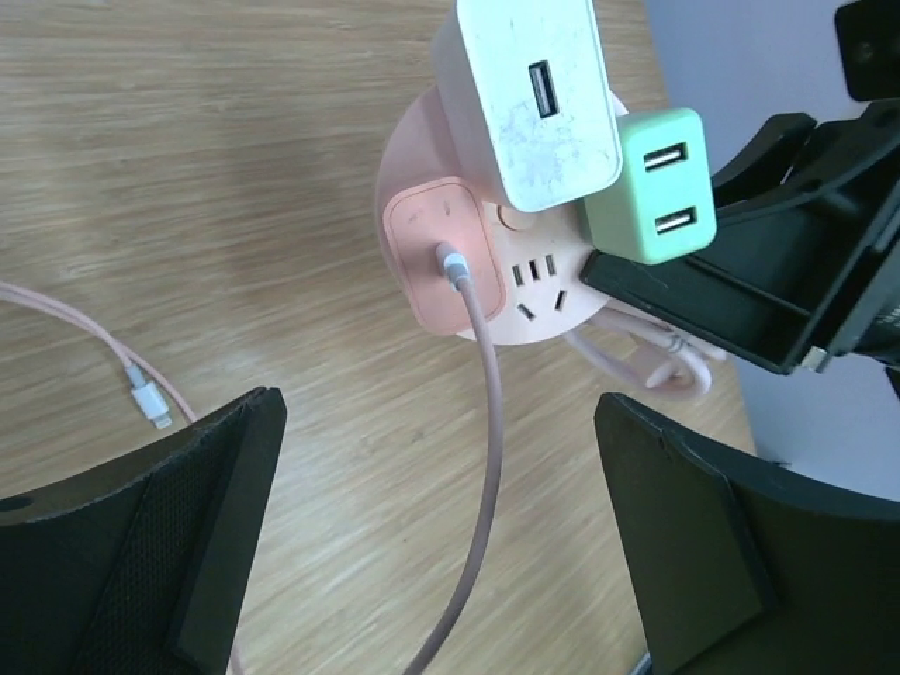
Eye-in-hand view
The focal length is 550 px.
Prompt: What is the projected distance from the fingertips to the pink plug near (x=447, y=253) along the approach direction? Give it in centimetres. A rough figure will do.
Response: 4

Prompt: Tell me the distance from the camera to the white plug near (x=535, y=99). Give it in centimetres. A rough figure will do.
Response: 13

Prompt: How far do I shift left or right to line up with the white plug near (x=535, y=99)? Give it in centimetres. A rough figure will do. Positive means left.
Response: -2

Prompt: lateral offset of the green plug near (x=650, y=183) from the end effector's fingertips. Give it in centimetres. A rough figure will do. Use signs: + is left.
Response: -6

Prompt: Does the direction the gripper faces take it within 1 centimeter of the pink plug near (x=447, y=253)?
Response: no

